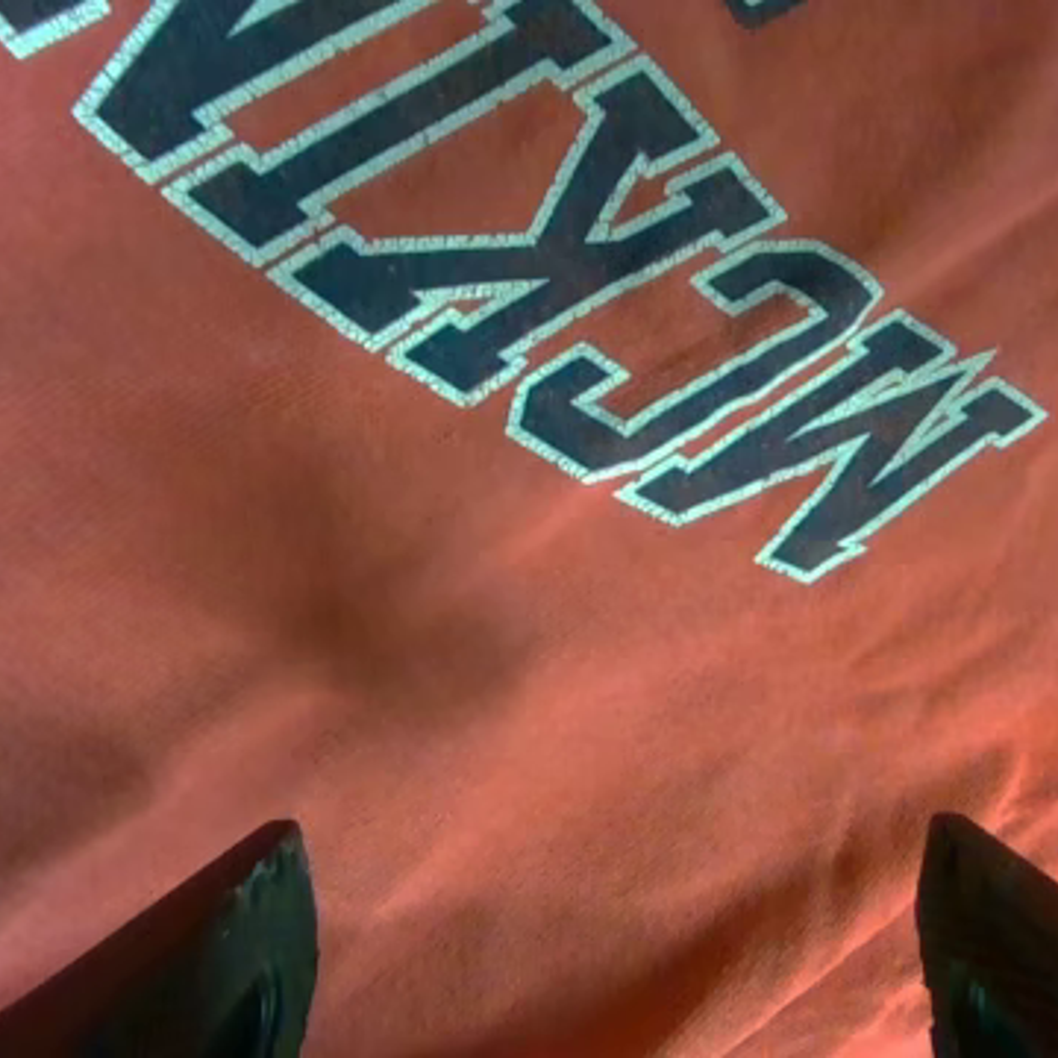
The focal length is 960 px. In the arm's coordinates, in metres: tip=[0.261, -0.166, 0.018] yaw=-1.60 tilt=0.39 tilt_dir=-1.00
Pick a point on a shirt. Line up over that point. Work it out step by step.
Shirt: pixel (559, 677)
Where the gripper would land: (544, 749)
Gap right in the image: about 0.002 m
Gap up in the image: about 0.009 m
Image right, in the arm's axes = (cos(yaw), sin(yaw)) = (cos(-1.60), sin(-1.60)) = (-0.029, -1.000)
Image up, in the arm's axes = (-sin(yaw), cos(yaw)) = (1.000, -0.029)
Move = gap right * image right + gap up * image up = 0.002 * (-0.029, -1.000) + 0.009 * (1.000, -0.029) = (0.009, -0.002) m
Goal = tip + move = (0.261, -0.166) + (0.009, -0.002) = (0.270, -0.168) m
Distance to move = sqrt(0.009^2 + (-0.002)^2) = 0.009 m
Lined up to begin with (within 0.02 m)? 0.009 < 0.02, so yes
